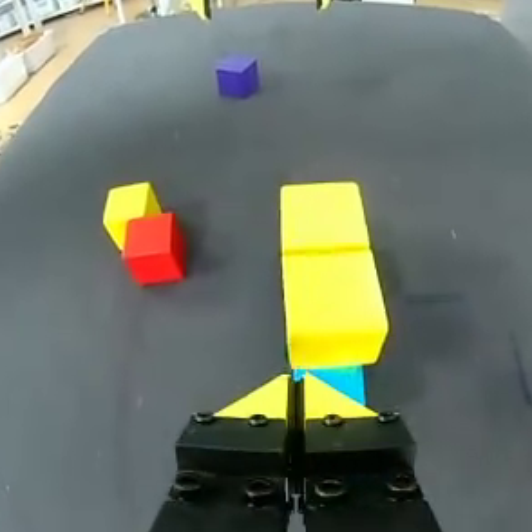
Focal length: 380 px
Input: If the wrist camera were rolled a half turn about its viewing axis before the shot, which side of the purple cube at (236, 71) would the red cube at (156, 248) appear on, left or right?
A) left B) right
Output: B
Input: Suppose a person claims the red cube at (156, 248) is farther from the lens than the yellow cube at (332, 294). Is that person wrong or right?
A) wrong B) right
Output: B
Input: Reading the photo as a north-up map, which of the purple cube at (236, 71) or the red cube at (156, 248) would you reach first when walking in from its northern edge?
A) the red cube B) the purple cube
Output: B
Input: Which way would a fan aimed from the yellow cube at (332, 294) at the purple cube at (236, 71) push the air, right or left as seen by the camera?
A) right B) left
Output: B
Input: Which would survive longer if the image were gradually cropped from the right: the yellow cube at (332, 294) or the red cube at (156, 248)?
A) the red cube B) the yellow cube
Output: A
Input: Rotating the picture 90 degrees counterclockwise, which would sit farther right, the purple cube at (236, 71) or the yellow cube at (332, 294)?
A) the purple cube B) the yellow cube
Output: B
